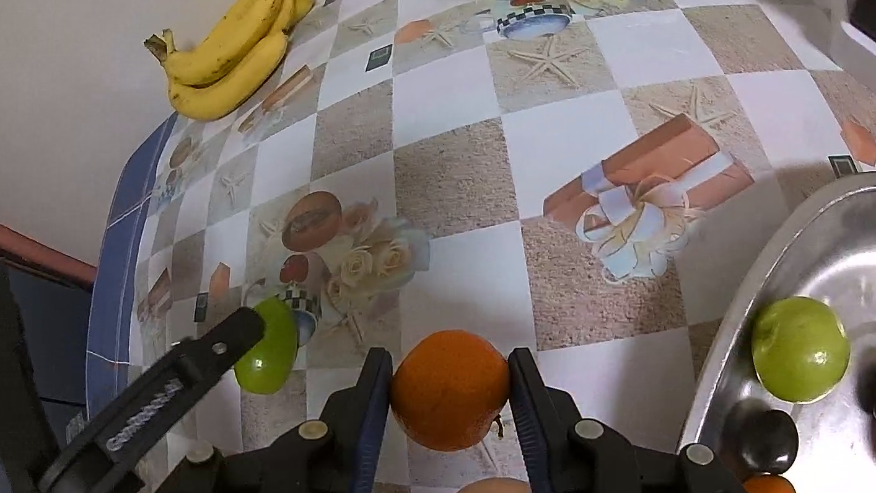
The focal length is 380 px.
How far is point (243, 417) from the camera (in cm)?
22.1
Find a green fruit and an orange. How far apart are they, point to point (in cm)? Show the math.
Green fruit: pixel (262, 368), depth ≈ 18.7 cm
Orange: pixel (448, 390), depth ≈ 10.4 cm
Offset across the image ≈ 10.4 cm
Depth offset = 18.7 − 10.4 = 8.3 cm
Straight-line distance = √(offset across the image² + depth offset²) = √(10.4² + 8.3²) = 13.3 cm
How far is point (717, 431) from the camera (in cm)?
11.0
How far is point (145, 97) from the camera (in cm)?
41.2
